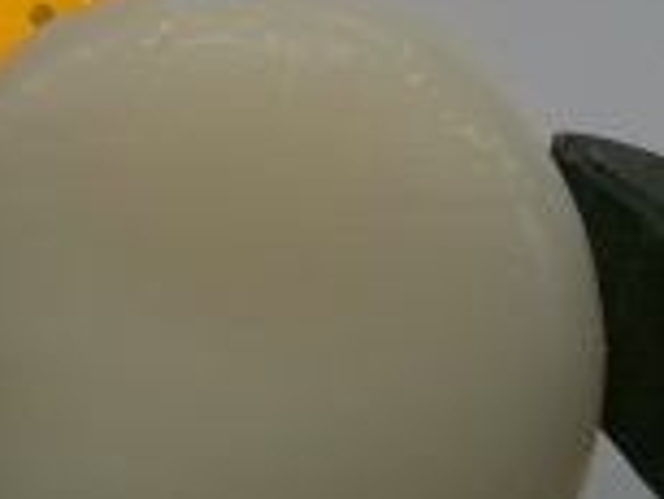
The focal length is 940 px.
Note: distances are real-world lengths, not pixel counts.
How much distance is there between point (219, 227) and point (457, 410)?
2.6 centimetres

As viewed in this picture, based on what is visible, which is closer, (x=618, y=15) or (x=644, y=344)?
(x=644, y=344)

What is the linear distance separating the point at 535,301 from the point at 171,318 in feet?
0.104

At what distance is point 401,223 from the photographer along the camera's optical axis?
0.084m

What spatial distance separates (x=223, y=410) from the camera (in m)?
0.084

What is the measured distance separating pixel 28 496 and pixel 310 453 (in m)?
0.025

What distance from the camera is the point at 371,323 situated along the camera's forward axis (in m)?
0.085

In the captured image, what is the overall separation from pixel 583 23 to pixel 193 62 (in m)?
0.110

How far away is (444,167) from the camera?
8.4cm

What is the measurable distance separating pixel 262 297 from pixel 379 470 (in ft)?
0.060

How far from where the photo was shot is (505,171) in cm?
8.6

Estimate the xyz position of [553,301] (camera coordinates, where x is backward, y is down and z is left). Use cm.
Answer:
(-8.9, 0.4, -1.9)

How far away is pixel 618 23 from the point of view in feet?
0.566

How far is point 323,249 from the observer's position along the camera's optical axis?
3.27 inches

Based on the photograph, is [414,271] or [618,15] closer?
[414,271]

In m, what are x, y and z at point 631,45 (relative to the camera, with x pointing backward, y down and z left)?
(-0.173, -0.036, -0.051)

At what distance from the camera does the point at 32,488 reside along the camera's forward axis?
0.084m

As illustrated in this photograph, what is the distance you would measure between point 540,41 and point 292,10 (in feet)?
0.325

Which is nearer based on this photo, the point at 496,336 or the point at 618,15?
the point at 496,336

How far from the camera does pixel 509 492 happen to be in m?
0.090

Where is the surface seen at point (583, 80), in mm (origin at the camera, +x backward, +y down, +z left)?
(-173, -30, -43)
